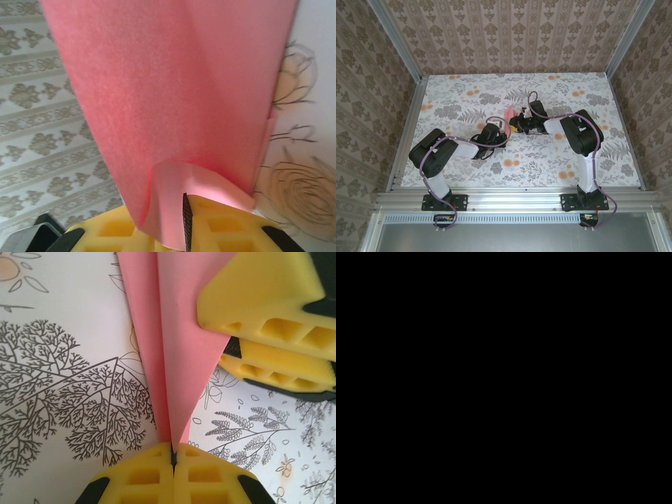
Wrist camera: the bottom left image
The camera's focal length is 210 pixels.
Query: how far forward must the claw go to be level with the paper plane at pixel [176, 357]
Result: About 0.6 in along the axis.
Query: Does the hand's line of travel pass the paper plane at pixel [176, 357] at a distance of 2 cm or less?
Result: No.
